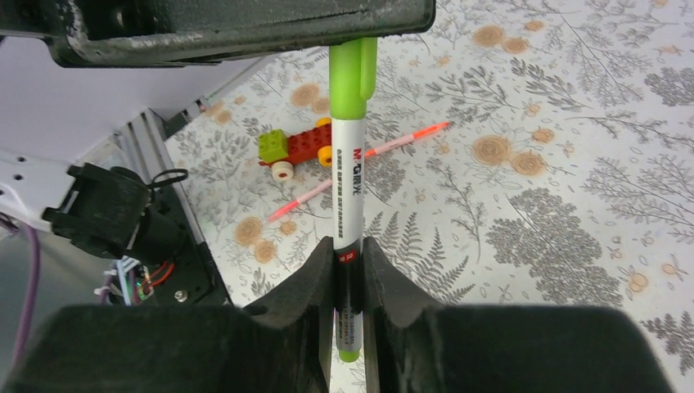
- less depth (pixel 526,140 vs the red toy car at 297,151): pixel 526,140
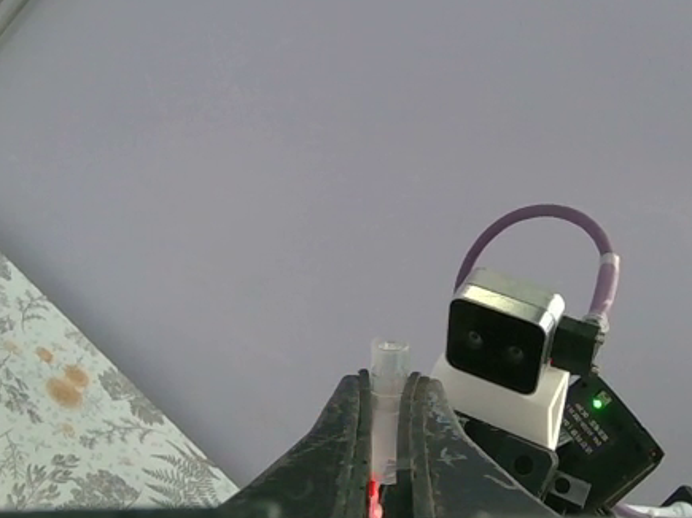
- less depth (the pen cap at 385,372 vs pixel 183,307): the pen cap at 385,372
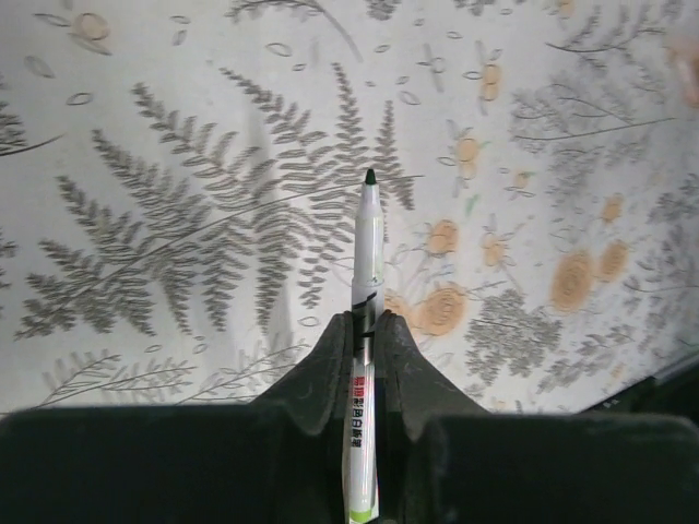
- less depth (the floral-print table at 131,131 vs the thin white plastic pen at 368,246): the thin white plastic pen
